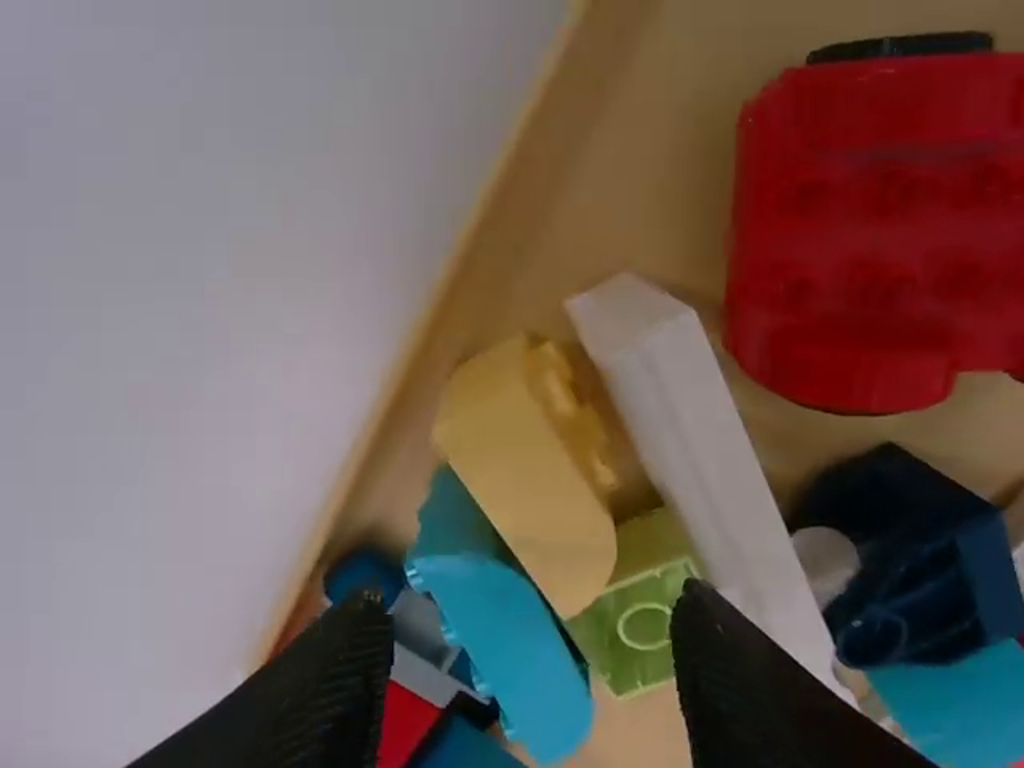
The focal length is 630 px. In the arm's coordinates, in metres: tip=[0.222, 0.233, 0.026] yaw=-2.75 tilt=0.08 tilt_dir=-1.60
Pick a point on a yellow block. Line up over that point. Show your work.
Yellow block: pixel (516, 477)
Where the gripper would land: (524, 537)
Error right in the picture ≈ -0.001 m
Error up in the picture ≈ 0.012 m
Picture right, in the arm's axes = (cos(yaw), sin(yaw)) = (cos(-2.75), sin(-2.75)) = (-0.924, -0.382)
Picture up, in the arm's axes = (-sin(yaw), cos(yaw)) = (0.382, -0.924)
Move = error right * picture right + error up * picture up = -0.001 * (-0.924, -0.382) + 0.012 * (0.382, -0.924) = (0.006, -0.011) m
Goal = tip + move = (0.222, 0.233) + (0.006, -0.011) = (0.228, 0.222) m
Length of the move = sqrt(0.006^2 + (-0.011)^2) = 0.013 m
Lined up before the move (within 0.02 m)? 0.013 < 0.02, so yes
